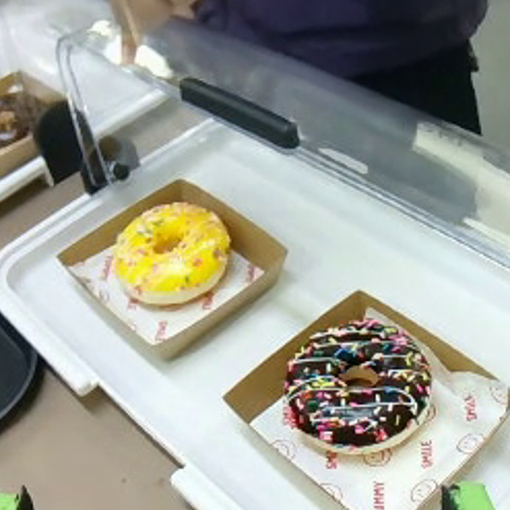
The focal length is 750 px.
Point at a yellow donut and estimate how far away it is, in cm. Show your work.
Pixel: (172, 255)
Endpoints: (121, 280), (224, 228)
Size in pixels = sqrt((224 - 121)^2 + (280 - 228)^2) = 115 px
Real size: about 8.9 cm
Distance = focal length * real size / size in pixels = 750 * 8.9 / 115 = 58.0 cm
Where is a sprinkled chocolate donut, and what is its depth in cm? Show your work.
Pixel: (360, 378)
Endpoints: (288, 386), (430, 386)
Size in pixels = 430 - 288 = 142 px
Real size: about 8.9 cm
Distance = focal length * real size / size in pixels = 750 * 8.9 / 142 = 47.0 cm
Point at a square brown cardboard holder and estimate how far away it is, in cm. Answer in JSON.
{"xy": [255, 244], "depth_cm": 58.2}
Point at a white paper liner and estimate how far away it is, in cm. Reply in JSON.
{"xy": [383, 486], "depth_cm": 43.2}
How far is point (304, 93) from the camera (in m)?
0.42
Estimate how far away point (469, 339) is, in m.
0.52
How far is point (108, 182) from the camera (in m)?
0.65
